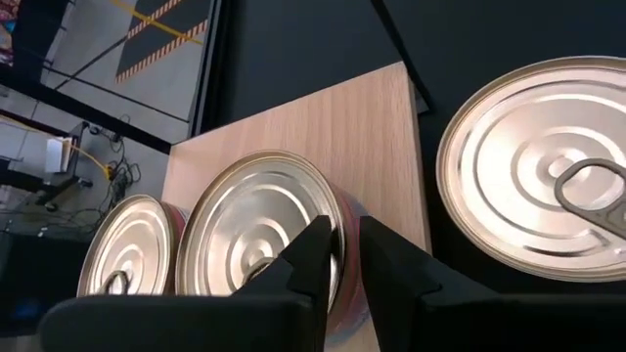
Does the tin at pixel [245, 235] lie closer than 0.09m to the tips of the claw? yes
